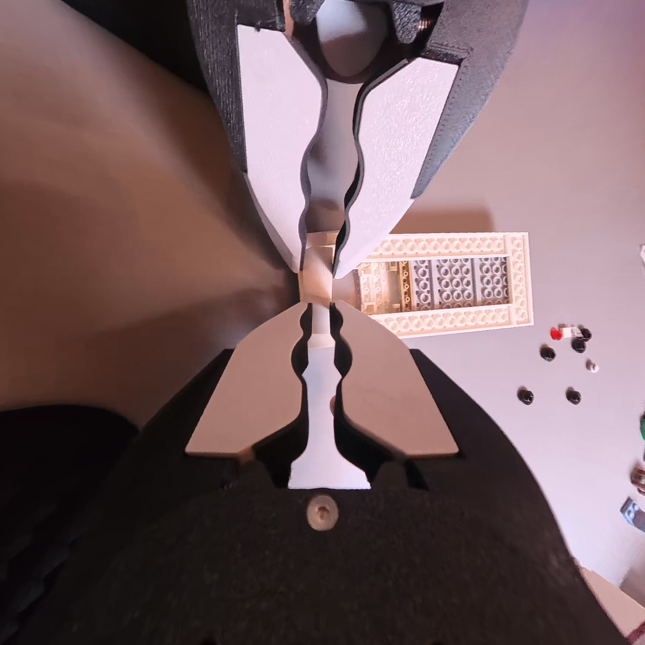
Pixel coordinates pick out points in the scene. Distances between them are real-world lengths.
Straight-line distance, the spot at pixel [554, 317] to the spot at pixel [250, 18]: 26.4 centimetres.
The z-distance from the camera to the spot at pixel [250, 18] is 7.7 centimetres.
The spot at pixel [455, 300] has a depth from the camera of 17.8 centimetres.
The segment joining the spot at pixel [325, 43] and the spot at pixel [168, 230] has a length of 11.2 centimetres.
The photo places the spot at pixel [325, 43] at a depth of 9.8 centimetres.
